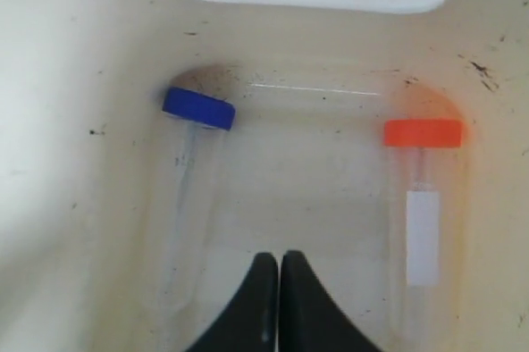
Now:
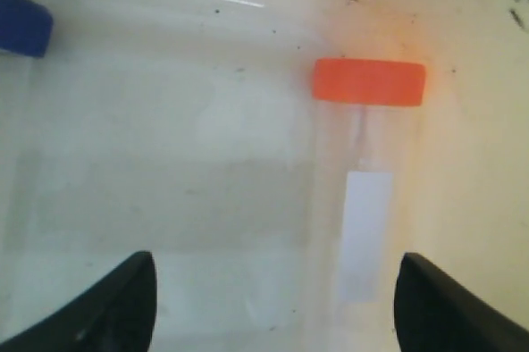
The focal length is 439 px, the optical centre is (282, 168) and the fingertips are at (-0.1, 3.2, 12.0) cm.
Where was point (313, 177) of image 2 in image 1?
[386, 197]
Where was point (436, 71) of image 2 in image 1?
[467, 124]
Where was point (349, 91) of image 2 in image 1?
[406, 140]
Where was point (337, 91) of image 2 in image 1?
[398, 140]
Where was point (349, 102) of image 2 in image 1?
[407, 146]
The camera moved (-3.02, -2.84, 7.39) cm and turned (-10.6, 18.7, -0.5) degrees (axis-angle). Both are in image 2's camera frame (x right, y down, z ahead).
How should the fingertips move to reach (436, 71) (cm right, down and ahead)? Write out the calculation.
In image 1: (467, 124)
Lens distortion: small
With the camera's turn undone = (467, 124) rotated by (10.6, -18.7, 0.5) degrees = (318, 47)
Shift in x = 318 − 436 = -118 px
Pixels from centre = 318 − 282 = 36 px
Depth = (focal length × move right − pixels from centre × move ahead) ÷ shift = (439 × (-3.02) − 36 × 7.39) ÷ (-118) = (-1325.78 − 266.04) ÷ (-118) = -1591.82 ÷ (-118) = 13.5 cm
Right of the camera = (x − centre x) × depth ÷ focal length = (436 − 282) × 13.5 ÷ 439 = 4.7 cm
Down from the camera = (y − centre y) × depth ÷ focal length = (71 − 168) × 13.5 ÷ 439 = -3.0 cm
From the fingertips = (right, down, depth) − fingertips = (4.7, -3.0, 13.5) − (-0.1, 3.2, 12.0) = (4.8, -6.2, 1.5) cm
Between the fingers? no
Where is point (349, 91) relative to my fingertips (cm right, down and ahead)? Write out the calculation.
In image 1: (406, 140)
Lens distortion: small
With the camera's turn undone = (406, 140) rotated by (10.6, -18.7, 0.5) degrees = (261, 59)
Shift in x = 261 − 349 = -88 px
Pixels from centre = 261 − 282 = -21 px
Depth = (focal length × move right − pixels from centre × move ahead) ÷ shift = (439 × (-3.02) − (-21) × 7.39) ÷ (-88) = (-1325.78 − (-155.19)) ÷ (-88) = -1170.59 ÷ (-88) = 13.3 cm
Right of the camera = (x − centre x) × depth ÷ focal length = (349 − 282) × 13.3 ÷ 439 = 2.0 cm
Down from the camera = (y − centre y) × depth ÷ focal length = (91 − 168) × 13.3 ÷ 439 = -2.3 cm
From the fingertips = (right, down, depth) − fingertips = (2.0, -2.3, 13.3) − (-0.1, 3.2, 12.0) = (2.1, -5.5, 1.3) cm
Between the fingers? no
